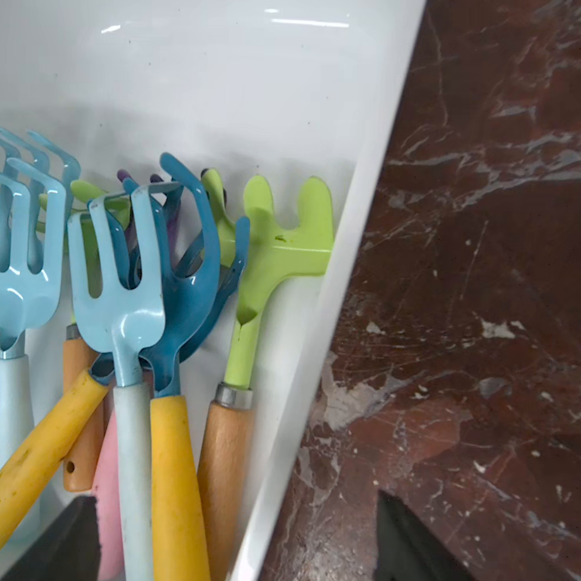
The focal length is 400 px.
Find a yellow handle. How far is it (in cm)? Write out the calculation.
Location: (8, 498)
Edges: (15, 450), (51, 477)
Apparent span = √((51 − 15)² + (477 − 450)²) = 45 px
Real span ≈ 2.2 cm
Distance from the camera = focal length × real span ÷ apparent span = 400 × 2.2 ÷ 45 = 19.6 cm
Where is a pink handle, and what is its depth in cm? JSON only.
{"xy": [106, 481], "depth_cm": 20.9}
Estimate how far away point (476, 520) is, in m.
0.165
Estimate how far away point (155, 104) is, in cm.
25.9
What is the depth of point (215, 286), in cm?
18.9
